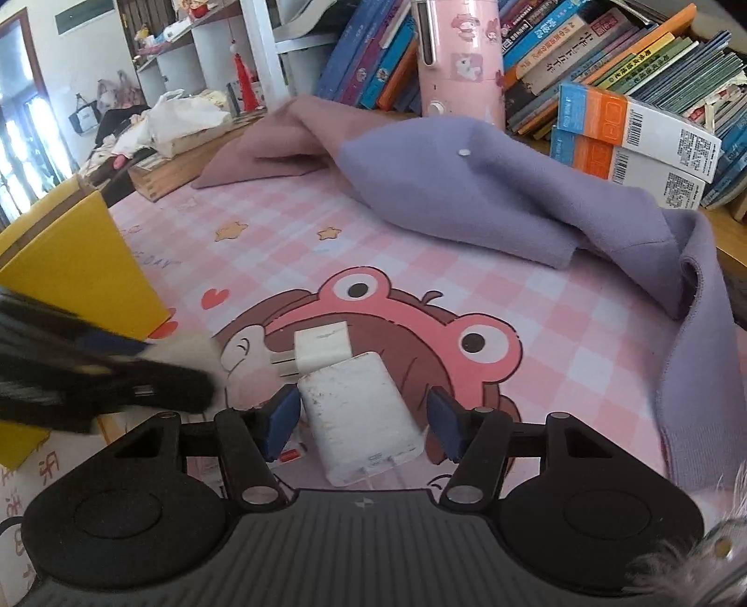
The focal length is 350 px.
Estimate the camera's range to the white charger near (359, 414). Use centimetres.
Approximately 14.5 centimetres
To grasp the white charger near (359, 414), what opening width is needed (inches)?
Approximately 1.7 inches
